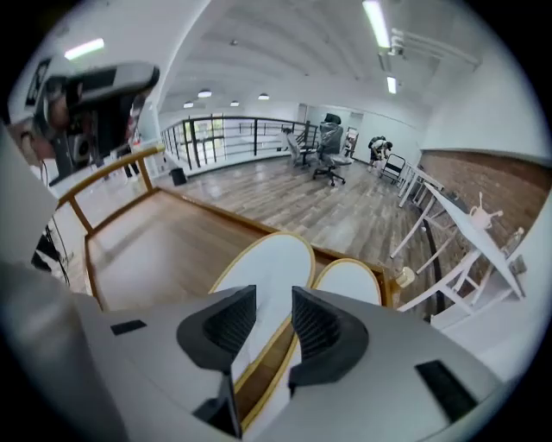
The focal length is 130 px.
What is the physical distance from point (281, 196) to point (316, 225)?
2.160 ft

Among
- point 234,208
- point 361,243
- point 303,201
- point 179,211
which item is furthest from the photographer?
point 303,201

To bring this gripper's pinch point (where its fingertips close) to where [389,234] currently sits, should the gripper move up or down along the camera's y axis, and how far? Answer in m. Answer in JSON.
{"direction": "down", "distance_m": 0.077}

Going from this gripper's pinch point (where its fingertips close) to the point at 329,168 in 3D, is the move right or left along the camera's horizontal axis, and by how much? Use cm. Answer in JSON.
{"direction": "right", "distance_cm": 107.9}

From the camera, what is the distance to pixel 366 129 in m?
3.82

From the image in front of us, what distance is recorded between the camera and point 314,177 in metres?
2.37

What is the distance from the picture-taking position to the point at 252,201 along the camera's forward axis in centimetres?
158.3

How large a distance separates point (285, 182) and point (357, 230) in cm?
132.2

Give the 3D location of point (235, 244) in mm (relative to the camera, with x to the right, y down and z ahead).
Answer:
(-61, 35, 211)

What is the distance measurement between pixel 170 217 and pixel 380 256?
5.031ft

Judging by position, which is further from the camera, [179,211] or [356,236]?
[356,236]

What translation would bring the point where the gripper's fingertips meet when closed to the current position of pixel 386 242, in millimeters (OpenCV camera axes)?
(1287, 153, 1066)

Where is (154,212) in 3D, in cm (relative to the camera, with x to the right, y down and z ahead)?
(-29.7, -2.8, 26.1)

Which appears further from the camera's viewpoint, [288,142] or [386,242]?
[288,142]

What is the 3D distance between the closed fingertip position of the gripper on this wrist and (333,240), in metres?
1.22

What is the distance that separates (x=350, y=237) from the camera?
3.954 feet

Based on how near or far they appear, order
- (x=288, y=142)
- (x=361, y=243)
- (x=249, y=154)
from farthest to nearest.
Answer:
(x=249, y=154)
(x=288, y=142)
(x=361, y=243)

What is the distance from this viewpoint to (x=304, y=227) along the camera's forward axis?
128.8cm

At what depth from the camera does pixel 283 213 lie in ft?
4.72

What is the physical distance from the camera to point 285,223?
131.4 centimetres

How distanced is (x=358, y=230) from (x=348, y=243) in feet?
0.96

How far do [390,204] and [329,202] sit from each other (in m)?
1.41

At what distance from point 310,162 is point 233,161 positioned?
5.638ft

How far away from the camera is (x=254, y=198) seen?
1.63m

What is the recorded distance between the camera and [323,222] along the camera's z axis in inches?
53.76

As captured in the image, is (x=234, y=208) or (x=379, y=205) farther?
(x=379, y=205)

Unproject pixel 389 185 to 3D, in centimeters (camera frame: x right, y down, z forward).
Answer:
(325.9, -107.7, 282.4)
